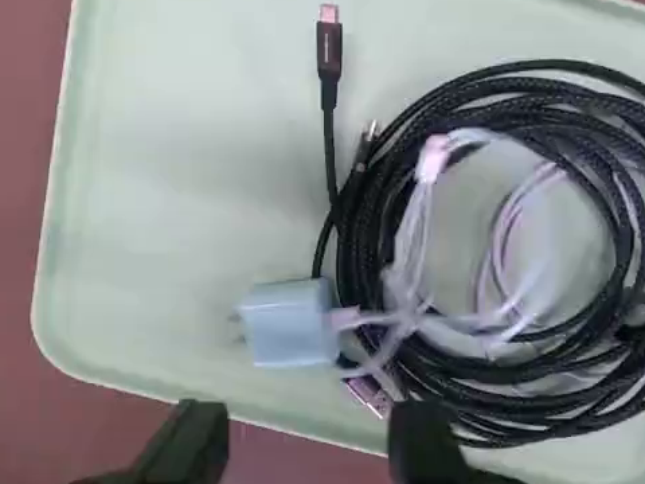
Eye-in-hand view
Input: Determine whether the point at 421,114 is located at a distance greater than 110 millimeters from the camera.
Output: Yes
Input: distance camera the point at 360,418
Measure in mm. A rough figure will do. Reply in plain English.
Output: Approximately 305 millimeters.
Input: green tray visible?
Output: Yes
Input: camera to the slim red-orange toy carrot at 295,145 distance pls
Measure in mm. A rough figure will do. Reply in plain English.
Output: I can't find the slim red-orange toy carrot in this picture.
